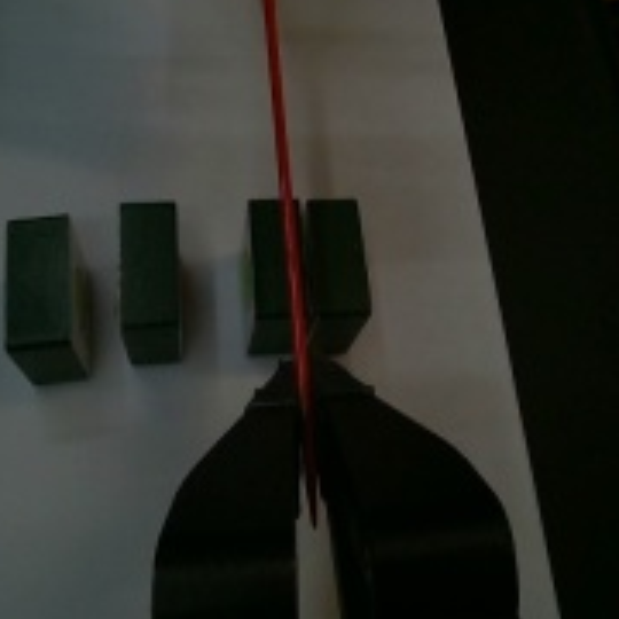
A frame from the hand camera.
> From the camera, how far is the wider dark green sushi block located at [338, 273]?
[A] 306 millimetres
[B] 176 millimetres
[B] 176 millimetres
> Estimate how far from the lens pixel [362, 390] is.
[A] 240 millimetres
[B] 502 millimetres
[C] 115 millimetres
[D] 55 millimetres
[C] 115 millimetres
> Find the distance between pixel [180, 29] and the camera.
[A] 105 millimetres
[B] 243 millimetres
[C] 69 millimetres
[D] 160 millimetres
[B] 243 millimetres
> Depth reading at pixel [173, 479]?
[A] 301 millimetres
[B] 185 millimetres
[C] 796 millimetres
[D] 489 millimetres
[B] 185 millimetres
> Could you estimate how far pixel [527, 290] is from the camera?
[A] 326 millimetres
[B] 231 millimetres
[B] 231 millimetres
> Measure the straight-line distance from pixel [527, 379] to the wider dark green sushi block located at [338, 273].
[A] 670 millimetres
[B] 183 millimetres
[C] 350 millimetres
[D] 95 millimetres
[D] 95 millimetres
